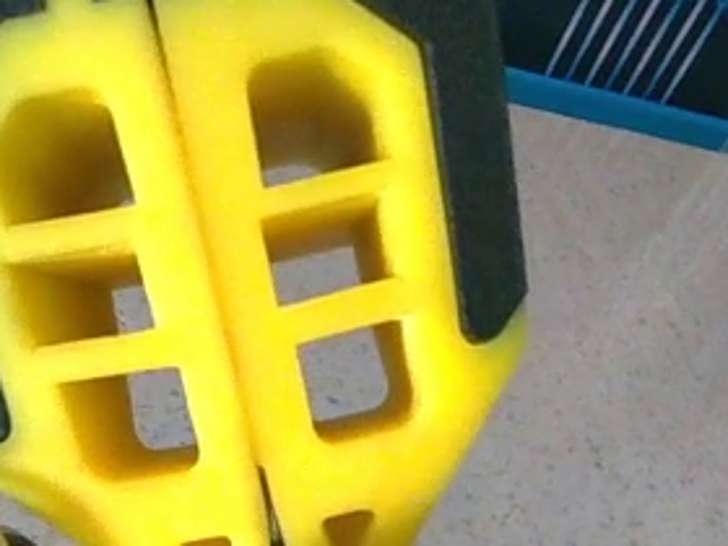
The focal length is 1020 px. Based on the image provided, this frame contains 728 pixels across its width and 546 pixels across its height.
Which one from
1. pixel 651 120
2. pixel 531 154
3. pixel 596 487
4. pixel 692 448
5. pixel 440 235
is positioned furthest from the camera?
pixel 651 120

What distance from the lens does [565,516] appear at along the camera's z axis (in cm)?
42.3

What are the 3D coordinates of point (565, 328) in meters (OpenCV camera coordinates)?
(0.101, 0.029, 0.530)

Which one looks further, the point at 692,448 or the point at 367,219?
the point at 692,448

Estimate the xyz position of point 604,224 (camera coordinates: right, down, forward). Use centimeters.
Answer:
(14.5, -2.9, 63.6)

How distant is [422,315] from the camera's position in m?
0.089

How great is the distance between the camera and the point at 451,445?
0.304 ft

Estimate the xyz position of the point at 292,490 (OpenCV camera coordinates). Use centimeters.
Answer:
(-0.7, 2.0, 9.1)

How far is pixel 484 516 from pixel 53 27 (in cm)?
35.3

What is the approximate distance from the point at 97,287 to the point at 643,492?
400 millimetres

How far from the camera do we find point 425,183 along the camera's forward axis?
8.6 cm

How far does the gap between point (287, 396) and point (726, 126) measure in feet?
2.794

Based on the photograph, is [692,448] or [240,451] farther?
[692,448]

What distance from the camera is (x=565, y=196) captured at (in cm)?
64.5

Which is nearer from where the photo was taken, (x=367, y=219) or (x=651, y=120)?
(x=367, y=219)

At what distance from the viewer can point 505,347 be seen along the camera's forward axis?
91mm

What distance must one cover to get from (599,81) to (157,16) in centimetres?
79.1

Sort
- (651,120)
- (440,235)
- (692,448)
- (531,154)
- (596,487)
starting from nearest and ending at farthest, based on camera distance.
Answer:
(440,235), (596,487), (692,448), (531,154), (651,120)

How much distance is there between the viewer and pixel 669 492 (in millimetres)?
461

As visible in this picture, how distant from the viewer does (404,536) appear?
3.75 inches

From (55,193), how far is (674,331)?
20.42 inches

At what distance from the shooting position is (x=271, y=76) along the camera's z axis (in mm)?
84
